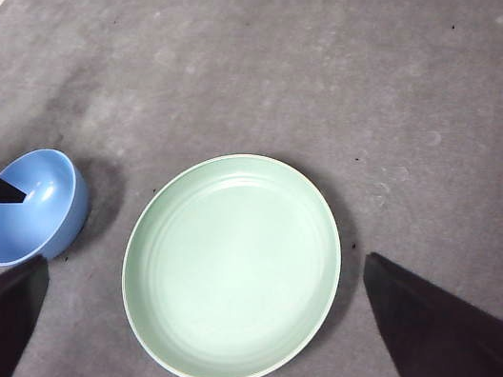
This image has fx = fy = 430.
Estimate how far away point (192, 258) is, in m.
0.399
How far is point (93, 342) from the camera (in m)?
0.407
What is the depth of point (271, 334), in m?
0.340
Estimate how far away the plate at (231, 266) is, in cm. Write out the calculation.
Physical size ≈ 19.1 cm
Opposite edges: (122, 269), (340, 269)
Size in pixels = 340 - 122 = 218 px
Depth = focal length · physical size / size in pixels = 430 · 19.1 / 218 = 37.7 cm
